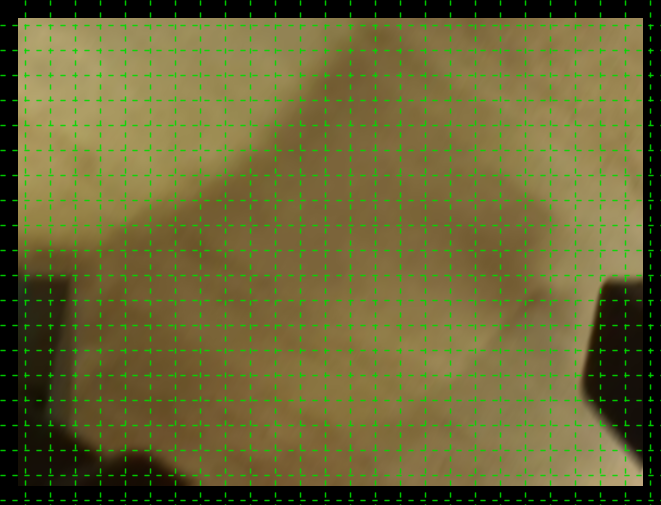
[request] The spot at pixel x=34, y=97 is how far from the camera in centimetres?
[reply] The depth is 14.9 centimetres.
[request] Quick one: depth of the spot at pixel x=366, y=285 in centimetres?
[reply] Roughly 17.1 centimetres from the viewpoint.
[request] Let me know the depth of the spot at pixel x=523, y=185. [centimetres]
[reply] Approximately 16.8 centimetres.
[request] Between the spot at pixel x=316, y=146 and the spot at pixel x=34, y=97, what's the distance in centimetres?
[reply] About 4.6 centimetres, straight-line.
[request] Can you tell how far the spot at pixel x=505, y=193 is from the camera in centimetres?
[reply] Maybe 16.9 centimetres.
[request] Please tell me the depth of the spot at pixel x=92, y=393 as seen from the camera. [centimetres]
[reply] The depth is 17.1 centimetres.
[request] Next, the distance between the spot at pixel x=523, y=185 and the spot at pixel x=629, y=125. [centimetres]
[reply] 1.9 centimetres
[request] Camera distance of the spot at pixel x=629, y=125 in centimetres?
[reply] Somewhere near 16.7 centimetres.
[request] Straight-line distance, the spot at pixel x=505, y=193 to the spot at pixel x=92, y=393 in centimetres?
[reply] Just about 8.0 centimetres.
